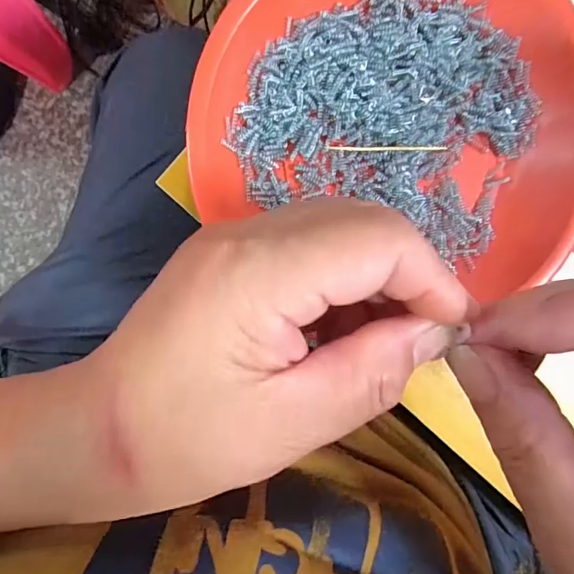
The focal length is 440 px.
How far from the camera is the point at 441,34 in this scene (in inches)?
8.35

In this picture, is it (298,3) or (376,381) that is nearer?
(376,381)

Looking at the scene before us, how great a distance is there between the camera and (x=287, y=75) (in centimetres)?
21.1

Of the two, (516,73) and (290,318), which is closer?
(290,318)

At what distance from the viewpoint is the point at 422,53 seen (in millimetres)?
212

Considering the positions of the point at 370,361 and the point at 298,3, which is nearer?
the point at 370,361

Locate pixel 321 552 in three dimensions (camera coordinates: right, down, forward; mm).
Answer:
(14, 106, 173)

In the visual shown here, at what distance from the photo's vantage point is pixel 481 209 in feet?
0.77

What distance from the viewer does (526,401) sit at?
0.12 metres

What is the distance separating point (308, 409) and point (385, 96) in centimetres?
16.8

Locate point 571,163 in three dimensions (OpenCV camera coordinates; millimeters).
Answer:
(140, -61, 215)

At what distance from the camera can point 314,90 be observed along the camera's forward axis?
213 mm

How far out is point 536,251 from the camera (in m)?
0.22

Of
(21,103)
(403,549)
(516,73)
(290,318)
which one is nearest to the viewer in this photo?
(290,318)

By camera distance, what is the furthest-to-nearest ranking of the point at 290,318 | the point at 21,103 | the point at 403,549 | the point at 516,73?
the point at 21,103, the point at 516,73, the point at 403,549, the point at 290,318

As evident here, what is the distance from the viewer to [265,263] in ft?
0.31

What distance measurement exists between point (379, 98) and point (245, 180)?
0.08m

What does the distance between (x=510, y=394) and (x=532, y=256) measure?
12.7 cm

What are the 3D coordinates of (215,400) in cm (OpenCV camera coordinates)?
(-1.6, 2.6, 9.8)

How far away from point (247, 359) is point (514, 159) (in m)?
0.20

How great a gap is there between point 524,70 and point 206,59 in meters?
0.16

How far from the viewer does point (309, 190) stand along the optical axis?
0.23m

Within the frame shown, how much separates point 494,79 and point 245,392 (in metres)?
0.21
